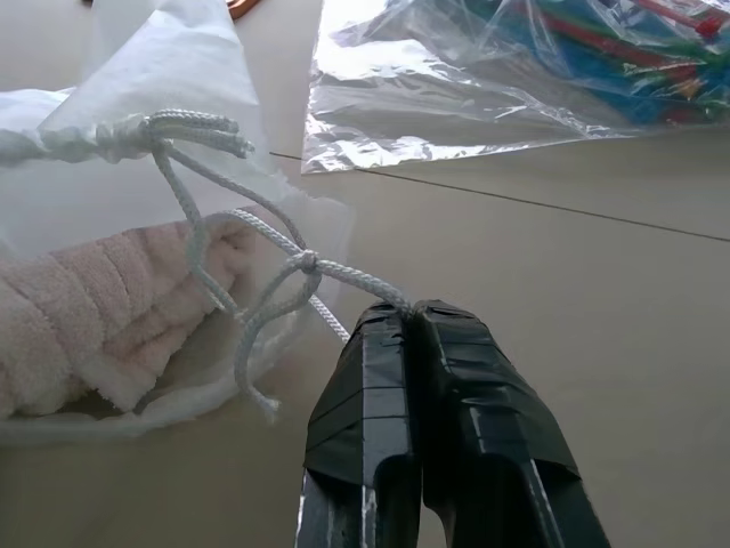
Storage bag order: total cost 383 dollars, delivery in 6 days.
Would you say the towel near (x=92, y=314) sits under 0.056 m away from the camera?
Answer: No
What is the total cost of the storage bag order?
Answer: The total cost of the order is 383 dollars.
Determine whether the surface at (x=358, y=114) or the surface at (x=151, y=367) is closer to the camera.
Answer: Of the surface at (x=358, y=114) and the surface at (x=151, y=367), the lower depth value goes to the surface at (x=151, y=367).
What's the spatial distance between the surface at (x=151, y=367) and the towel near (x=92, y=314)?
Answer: The 3D distance between the surface at (x=151, y=367) and the towel near (x=92, y=314) comes to 0.033 m.
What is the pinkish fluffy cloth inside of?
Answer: A whitish translucent bag
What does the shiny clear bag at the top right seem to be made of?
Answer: Clear plastic
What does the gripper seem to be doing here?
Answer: It seems to be pulling on a cord tied to a white bag.
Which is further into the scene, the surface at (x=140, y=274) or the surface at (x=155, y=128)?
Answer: Seen from the camera, of the surface at (x=140, y=274) and the surface at (x=155, y=128) the further one is the surface at (x=140, y=274).
